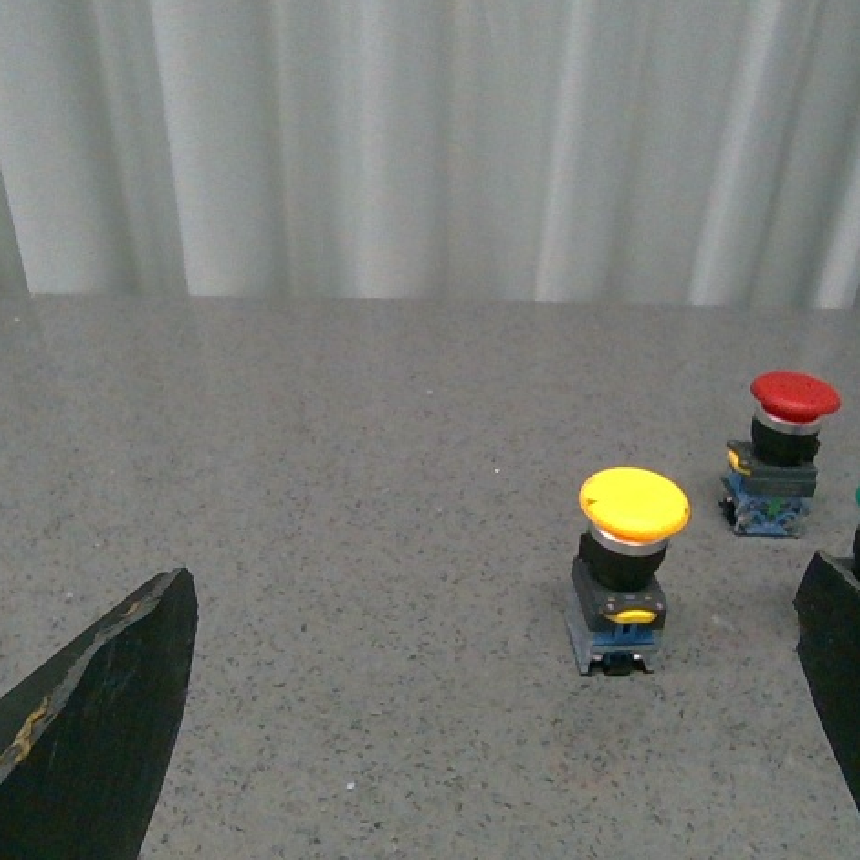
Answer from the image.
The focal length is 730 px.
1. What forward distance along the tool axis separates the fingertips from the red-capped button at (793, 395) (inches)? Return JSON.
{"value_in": 8.4}
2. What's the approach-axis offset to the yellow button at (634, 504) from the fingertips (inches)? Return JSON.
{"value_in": 5.3}
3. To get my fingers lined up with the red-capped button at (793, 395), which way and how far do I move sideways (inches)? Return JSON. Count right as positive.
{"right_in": 6.3}
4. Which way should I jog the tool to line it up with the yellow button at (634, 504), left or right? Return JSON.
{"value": "right"}
